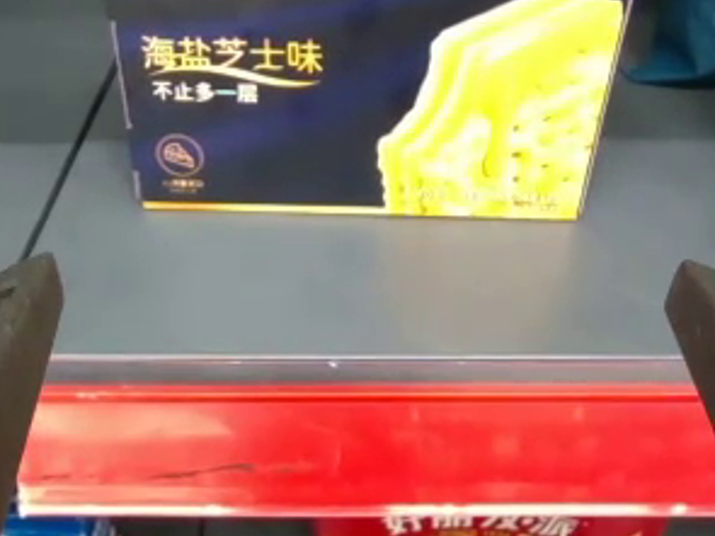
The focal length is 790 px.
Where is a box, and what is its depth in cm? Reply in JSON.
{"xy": [379, 54], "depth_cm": 28.4}
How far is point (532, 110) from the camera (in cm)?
30.3
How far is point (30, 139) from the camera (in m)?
0.36
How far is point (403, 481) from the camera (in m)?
0.25
